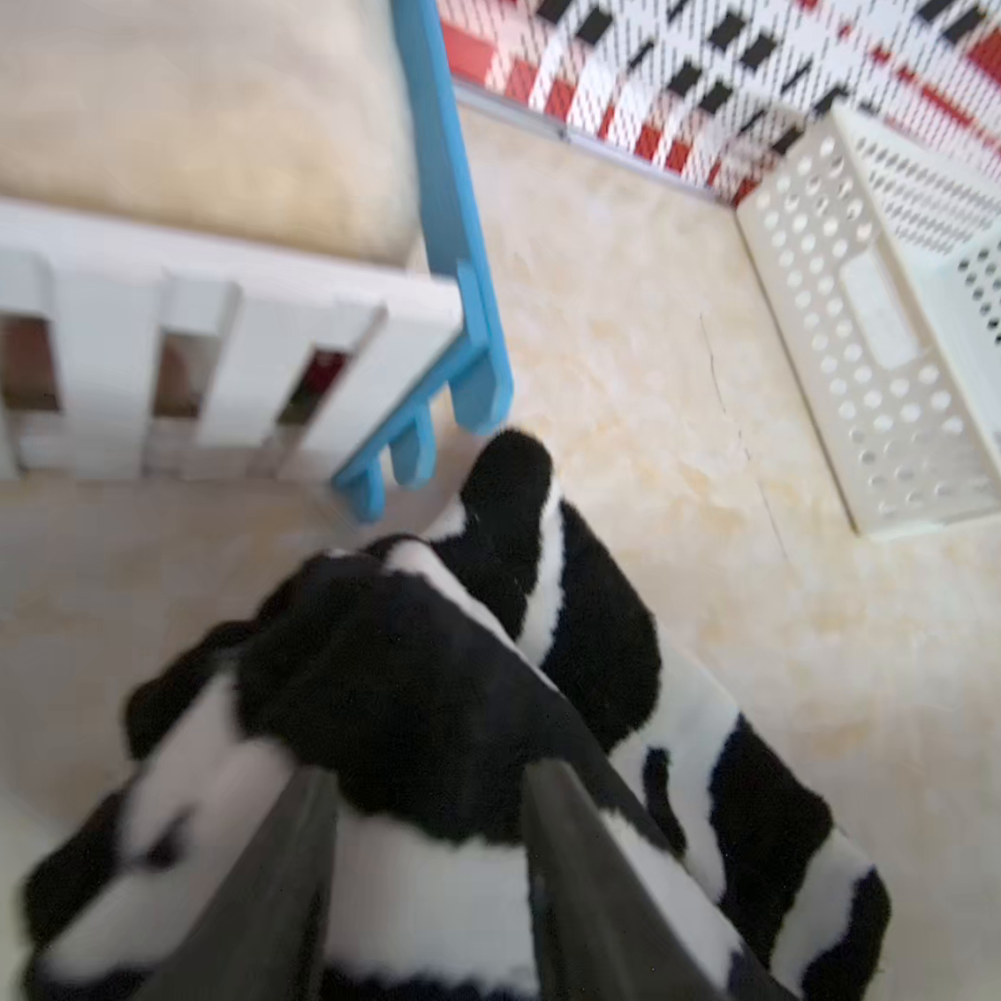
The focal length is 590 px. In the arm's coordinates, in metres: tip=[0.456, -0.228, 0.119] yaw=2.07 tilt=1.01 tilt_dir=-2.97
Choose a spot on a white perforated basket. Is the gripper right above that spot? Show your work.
White perforated basket: at (895, 244)
Spot straight below the gripper: (267, 790)
Error right in the picture ≈ 0.305 m
Error up in the picture ≈ 0.257 m
Picture right, in the arm's axes = (cos(yaw), sin(yaw)) = (cos(2.07), sin(2.07)) = (-0.479, 0.878)
Picture up, in the arm's axes = (-sin(yaw), cos(yaw)) = (-0.878, -0.479)
Move = error right × picture right + error up × picture up = 0.305 × (-0.479, 0.878) + 0.257 × (-0.878, -0.479) = (-0.372, 0.145) m
Goal = tip + move = (0.456, -0.228) + (-0.372, 0.145) = (0.084, -0.083) m
Distance to move = √((-0.372)² + 0.145²) = 0.399 m
Lined up (within 0.02 m)? 0.399 ≥ 0.02, so no
